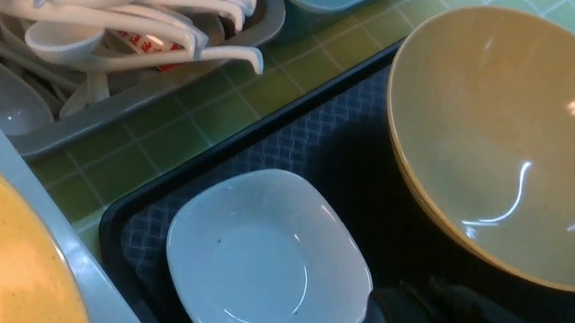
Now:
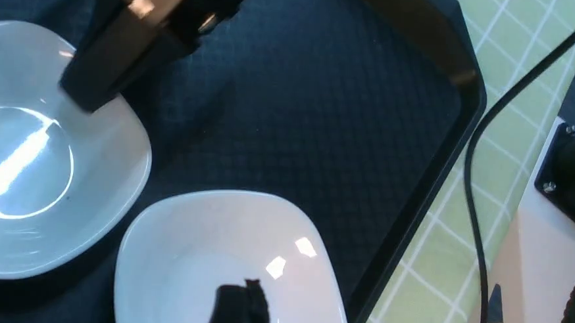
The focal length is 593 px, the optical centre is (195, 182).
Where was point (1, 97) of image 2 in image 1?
[263, 227]
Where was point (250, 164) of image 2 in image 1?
hidden
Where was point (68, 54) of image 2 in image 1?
[316, 200]
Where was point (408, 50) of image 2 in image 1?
out of view
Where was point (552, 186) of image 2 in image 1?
out of view
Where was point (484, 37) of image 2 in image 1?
out of view
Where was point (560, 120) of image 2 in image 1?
out of view
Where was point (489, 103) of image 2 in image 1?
out of view
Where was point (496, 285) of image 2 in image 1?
out of view
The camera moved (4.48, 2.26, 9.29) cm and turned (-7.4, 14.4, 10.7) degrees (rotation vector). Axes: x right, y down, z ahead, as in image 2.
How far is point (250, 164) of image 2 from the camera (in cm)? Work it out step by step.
Same point in image 1: hidden, so can't triangulate
Estimated depth ≈ 37.5 cm
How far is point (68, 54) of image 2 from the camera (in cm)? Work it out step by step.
Same point in image 1: (316, 200)
Lens distortion: small
With the camera's turn undone = (316, 200) rotated by (7.4, -14.4, -10.7) degrees = (160, 115)
Shift in x = 160 - 68 = 92 px
Pixels from centre = 160 - 195 = -35 px
Depth = (focal length × move right - pixels from centre × move ahead) / shift = (593 × 4.48 - (-35) × 9.29) / 92 = (2656.64 - (-325.15)) / 92 = 2981.79 / 92 = 32.4 cm
